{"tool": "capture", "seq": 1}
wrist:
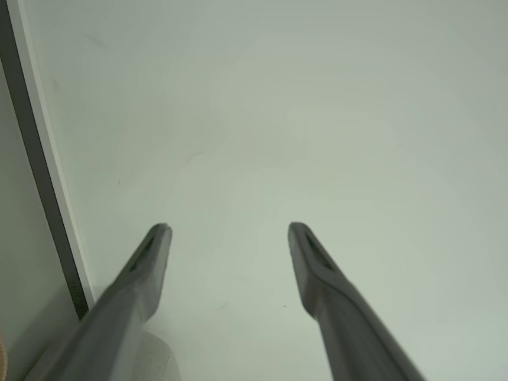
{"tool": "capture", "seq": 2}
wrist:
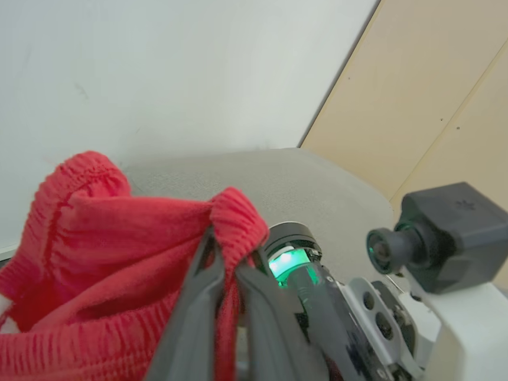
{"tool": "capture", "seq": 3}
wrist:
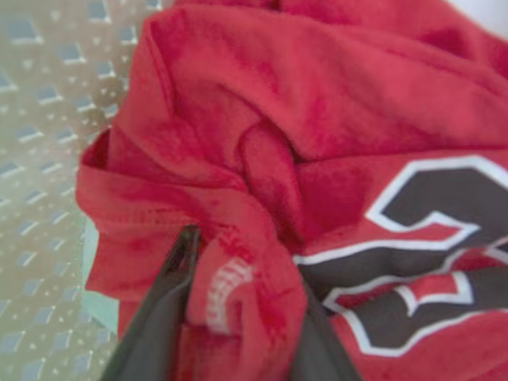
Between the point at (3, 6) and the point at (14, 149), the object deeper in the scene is the point at (14, 149).
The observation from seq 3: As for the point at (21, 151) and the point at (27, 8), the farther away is the point at (21, 151).
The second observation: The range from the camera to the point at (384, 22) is 1171 millimeters.
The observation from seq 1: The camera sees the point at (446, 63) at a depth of 531 millimeters.
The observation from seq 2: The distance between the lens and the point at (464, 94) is 1245 millimeters.
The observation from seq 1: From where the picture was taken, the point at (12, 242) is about 540 millimeters away.
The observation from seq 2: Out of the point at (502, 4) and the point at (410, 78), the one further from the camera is the point at (410, 78).
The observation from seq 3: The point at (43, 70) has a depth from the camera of 79 millimeters.
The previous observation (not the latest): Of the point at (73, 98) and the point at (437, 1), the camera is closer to the point at (73, 98).
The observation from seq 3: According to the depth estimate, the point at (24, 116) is 81 millimeters from the camera.
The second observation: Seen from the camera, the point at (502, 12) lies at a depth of 1052 millimeters.
